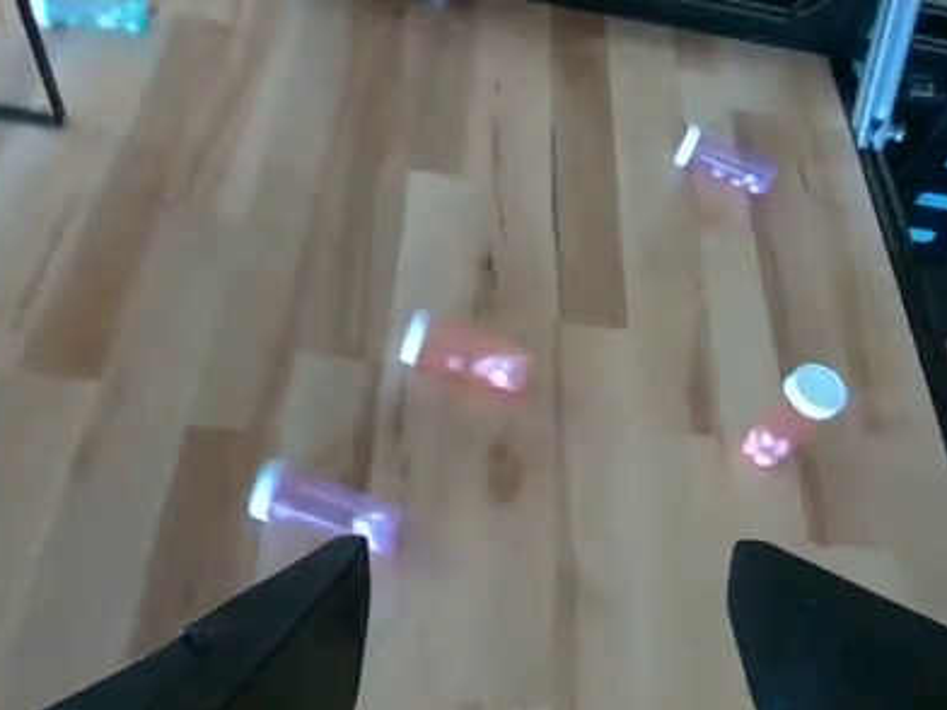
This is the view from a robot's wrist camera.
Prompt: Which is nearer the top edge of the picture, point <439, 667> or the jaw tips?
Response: The jaw tips.

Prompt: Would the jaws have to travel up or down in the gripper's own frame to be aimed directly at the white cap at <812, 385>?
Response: Down.

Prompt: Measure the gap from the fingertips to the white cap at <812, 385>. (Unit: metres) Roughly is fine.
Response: About 0.29 m.

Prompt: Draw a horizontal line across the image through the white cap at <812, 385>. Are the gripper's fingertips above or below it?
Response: Below.

